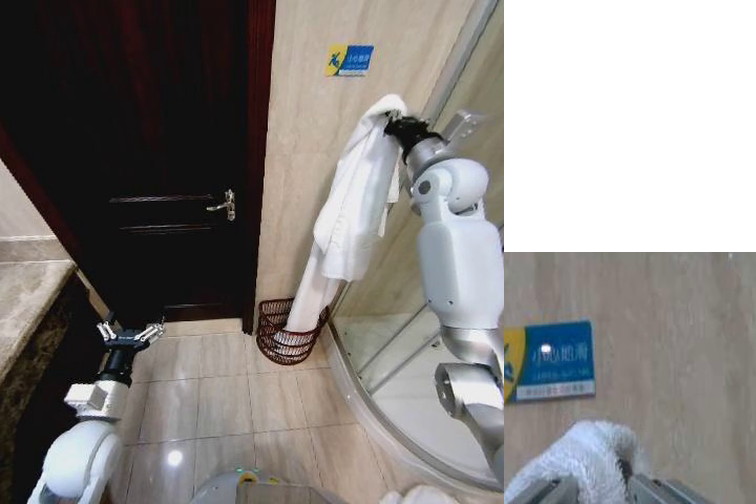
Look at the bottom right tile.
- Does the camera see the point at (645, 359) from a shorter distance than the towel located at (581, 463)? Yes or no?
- No
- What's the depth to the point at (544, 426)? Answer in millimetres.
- 366 mm
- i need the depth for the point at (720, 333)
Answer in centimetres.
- 40 cm
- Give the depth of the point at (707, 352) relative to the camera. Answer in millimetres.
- 393 mm
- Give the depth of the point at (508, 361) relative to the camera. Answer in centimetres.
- 37 cm
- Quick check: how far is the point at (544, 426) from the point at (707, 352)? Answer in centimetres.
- 18 cm
